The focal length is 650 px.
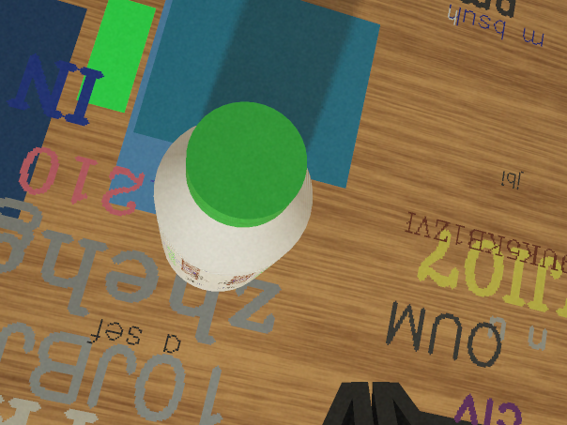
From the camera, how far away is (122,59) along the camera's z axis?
29.4 cm

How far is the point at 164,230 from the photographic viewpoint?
0.194m

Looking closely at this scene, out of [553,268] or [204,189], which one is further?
[553,268]

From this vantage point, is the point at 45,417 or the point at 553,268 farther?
the point at 553,268

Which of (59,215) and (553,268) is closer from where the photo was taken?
(59,215)

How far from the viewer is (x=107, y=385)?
0.879ft

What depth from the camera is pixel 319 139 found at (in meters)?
0.301

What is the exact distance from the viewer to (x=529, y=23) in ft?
1.083

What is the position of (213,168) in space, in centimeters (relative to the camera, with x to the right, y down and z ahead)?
(-1.7, -1.1, 16.0)

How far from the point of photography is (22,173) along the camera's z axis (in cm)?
27.8

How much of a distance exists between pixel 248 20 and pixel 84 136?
0.304 feet

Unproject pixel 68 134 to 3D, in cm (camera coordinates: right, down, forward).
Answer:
(-9.2, -3.3, 28.4)

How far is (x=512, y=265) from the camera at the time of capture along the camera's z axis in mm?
304

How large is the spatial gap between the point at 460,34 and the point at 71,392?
0.800ft

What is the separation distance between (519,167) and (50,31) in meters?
0.227

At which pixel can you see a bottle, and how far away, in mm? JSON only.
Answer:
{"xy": [232, 195], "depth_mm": 159}

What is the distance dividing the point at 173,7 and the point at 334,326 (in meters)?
0.163

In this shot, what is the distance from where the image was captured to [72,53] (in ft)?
0.954
